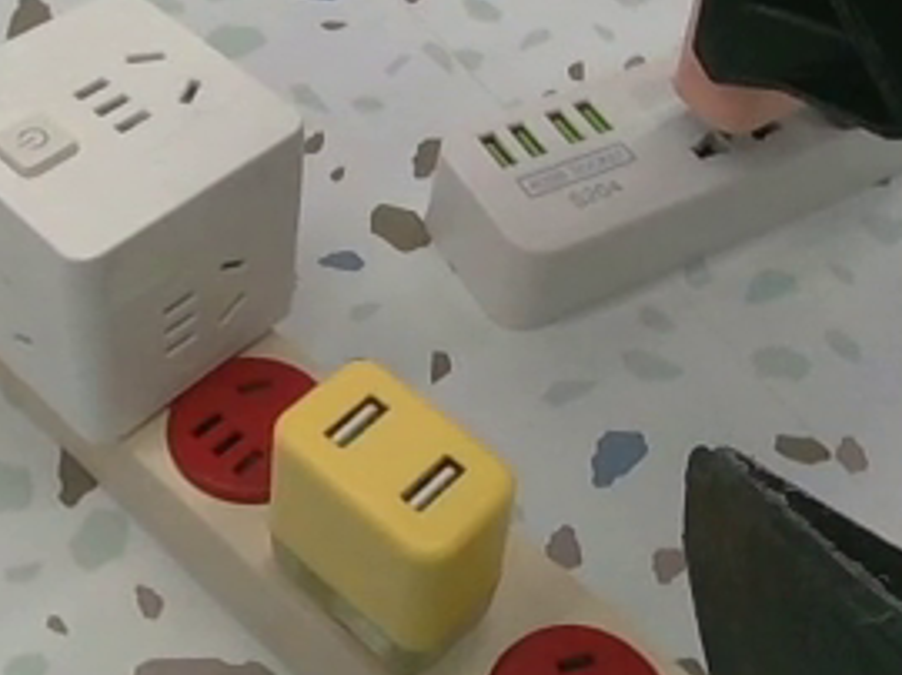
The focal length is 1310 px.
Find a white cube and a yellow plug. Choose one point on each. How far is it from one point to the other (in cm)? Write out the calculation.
White cube: pixel (108, 175), depth ≈ 24.2 cm
Yellow plug: pixel (389, 519), depth ≈ 21.5 cm
Gap in the image plane ≈ 7.8 cm
Depth gap = 24.2 - 21.5 = 2.7 cm
Total distance = √(gap in the image plane² + depth gap²) = √(7.8² + 2.7²) = 8.3 cm
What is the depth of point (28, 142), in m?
0.24
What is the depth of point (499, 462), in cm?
22.3
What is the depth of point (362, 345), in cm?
33.4
